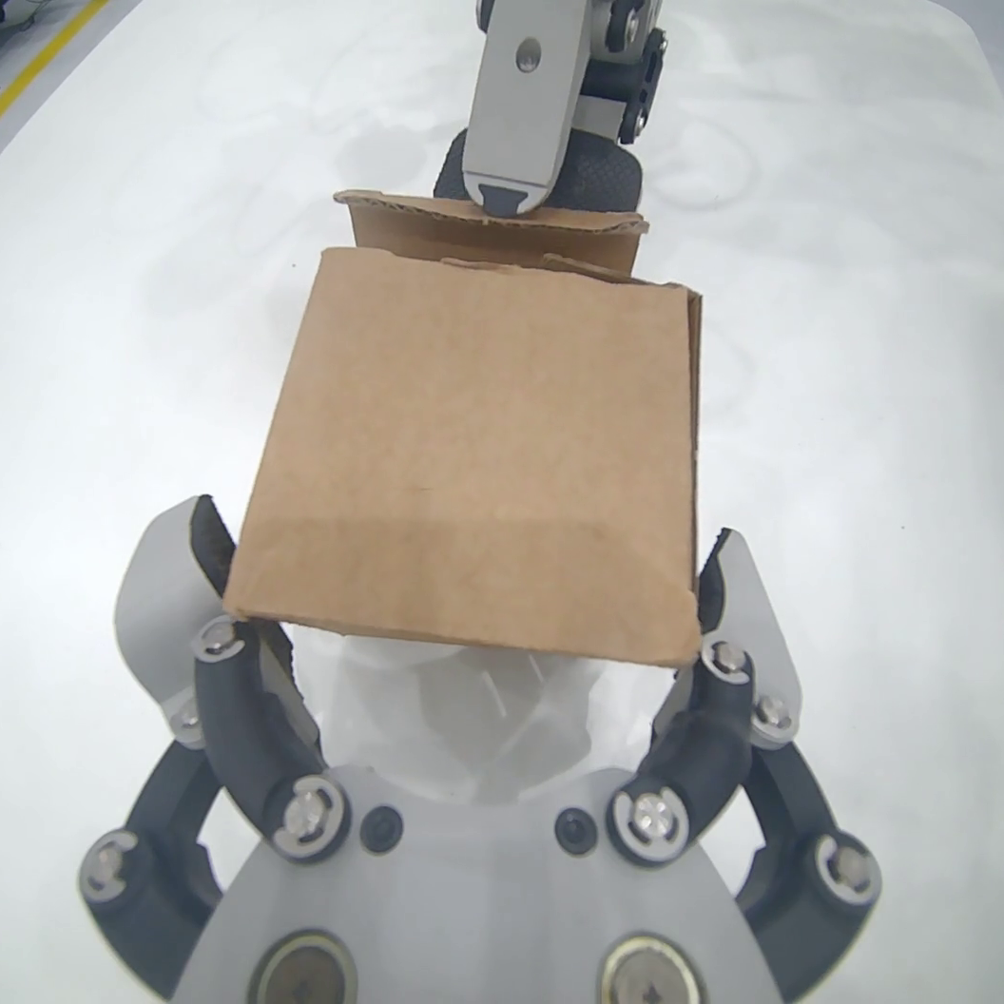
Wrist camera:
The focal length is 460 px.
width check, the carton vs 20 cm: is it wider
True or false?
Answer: false
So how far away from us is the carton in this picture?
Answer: Roughly 8.4 cm from the viewpoint.
